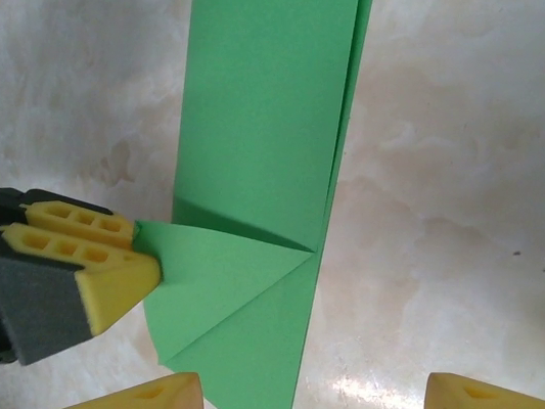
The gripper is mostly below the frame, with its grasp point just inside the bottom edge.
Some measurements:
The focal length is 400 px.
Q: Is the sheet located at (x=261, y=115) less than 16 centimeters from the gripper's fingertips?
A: yes
